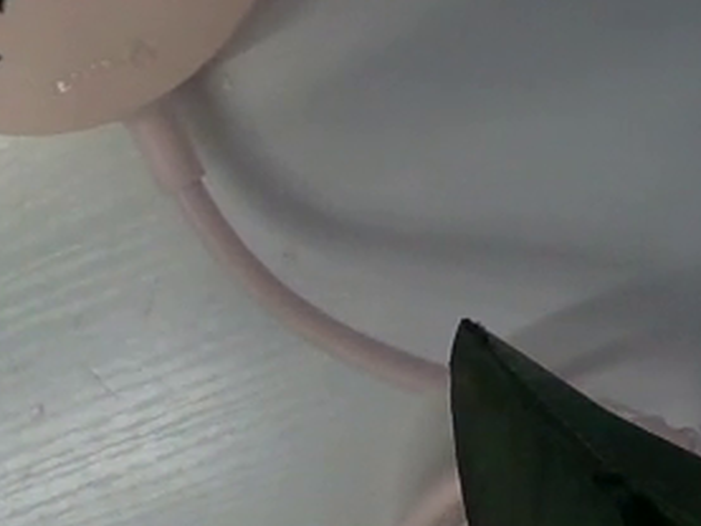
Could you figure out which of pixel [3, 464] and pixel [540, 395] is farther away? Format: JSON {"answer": "pixel [3, 464]"}
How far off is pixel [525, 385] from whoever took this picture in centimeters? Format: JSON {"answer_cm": 11.8}
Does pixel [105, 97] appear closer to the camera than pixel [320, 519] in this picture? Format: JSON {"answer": true}
